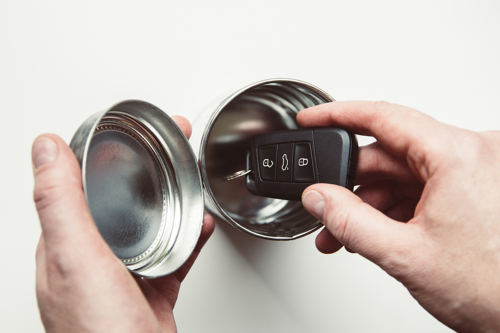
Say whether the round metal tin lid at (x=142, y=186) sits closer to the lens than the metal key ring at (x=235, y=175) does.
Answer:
Yes.
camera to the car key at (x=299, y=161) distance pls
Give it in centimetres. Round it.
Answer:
About 21 centimetres.
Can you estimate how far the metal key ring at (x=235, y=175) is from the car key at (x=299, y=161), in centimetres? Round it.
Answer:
About 5 centimetres.
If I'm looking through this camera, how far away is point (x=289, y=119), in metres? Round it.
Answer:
About 0.28 metres.
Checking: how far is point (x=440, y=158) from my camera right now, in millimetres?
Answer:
About 174 millimetres.
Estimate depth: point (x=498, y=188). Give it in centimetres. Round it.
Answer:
About 17 centimetres.
